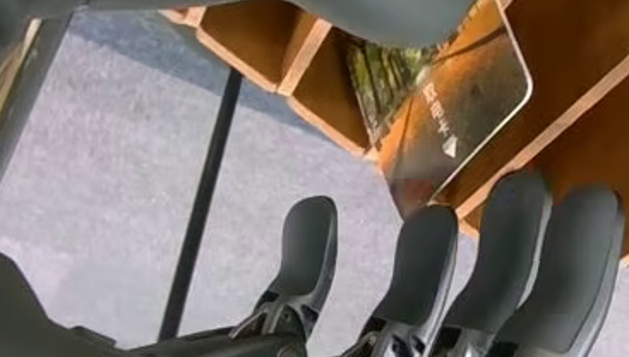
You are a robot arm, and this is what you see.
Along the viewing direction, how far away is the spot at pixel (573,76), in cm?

About 14.3 cm

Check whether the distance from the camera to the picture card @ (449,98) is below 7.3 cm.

No

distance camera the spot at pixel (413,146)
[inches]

About 6.4 in

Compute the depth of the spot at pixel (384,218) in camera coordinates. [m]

About 2.281 m

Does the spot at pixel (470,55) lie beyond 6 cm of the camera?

Yes

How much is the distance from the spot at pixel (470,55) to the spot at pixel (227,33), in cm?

About 6.4 cm

